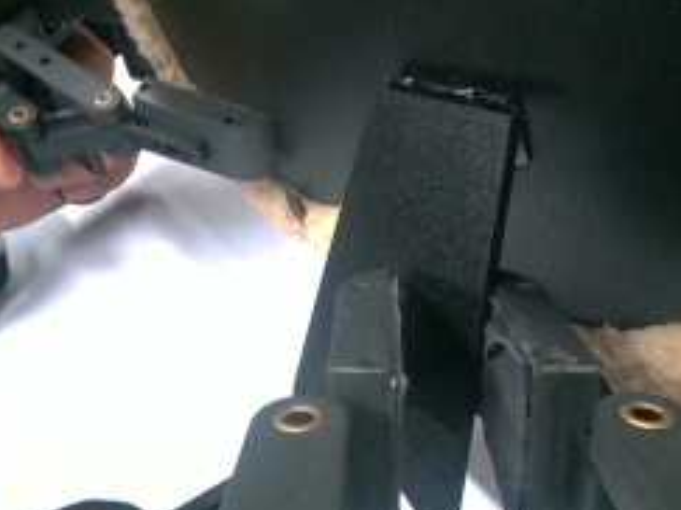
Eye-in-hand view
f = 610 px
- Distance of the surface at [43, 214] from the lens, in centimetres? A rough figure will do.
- ~29 cm.
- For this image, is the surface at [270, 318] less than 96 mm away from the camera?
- No.
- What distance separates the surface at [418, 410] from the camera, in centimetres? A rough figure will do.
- ~9 cm.
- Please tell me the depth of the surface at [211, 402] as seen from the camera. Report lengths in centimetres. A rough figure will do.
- ~19 cm.
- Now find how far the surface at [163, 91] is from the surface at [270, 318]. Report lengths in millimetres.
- ~77 mm.
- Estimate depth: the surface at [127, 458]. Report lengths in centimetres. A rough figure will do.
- ~20 cm.
